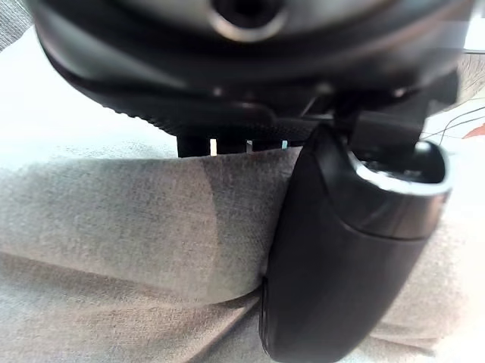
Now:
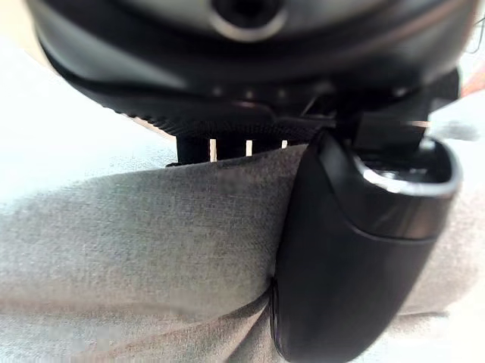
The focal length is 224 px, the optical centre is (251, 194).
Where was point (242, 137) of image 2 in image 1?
on the gripper
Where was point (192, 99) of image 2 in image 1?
on the gripper
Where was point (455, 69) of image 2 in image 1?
on the gripper
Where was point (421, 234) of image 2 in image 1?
moved
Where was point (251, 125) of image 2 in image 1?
on the gripper
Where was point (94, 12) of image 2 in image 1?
on the gripper
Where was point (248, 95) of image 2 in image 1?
on the gripper
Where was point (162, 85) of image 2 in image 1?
on the gripper
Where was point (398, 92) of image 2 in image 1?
on the gripper
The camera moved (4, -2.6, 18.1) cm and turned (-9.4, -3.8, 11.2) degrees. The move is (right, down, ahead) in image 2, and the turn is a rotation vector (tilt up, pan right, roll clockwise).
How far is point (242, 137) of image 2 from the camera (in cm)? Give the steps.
Match in image 1: it moves with the camera, so can't triangulate
Depth by eye ≈ 7.0 cm
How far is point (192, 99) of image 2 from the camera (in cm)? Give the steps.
Match in image 1: it moves with the camera, so can't triangulate
Depth by eye ≈ 5.2 cm
